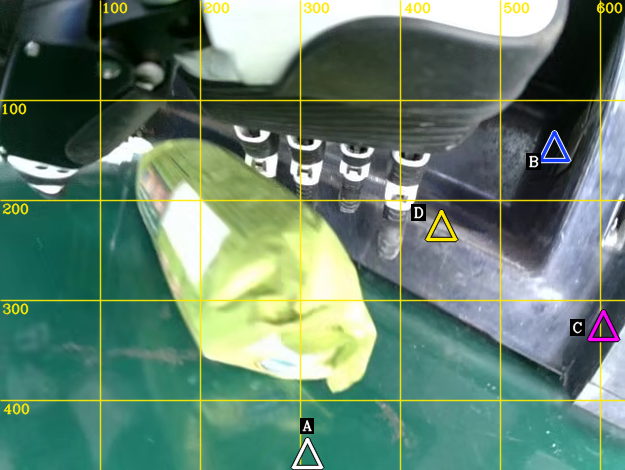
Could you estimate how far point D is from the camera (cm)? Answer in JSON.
{"result_cm": 18.2}
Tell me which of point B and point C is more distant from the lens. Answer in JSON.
{"result": "point B"}
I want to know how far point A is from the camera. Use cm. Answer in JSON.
{"result_cm": 8.4}
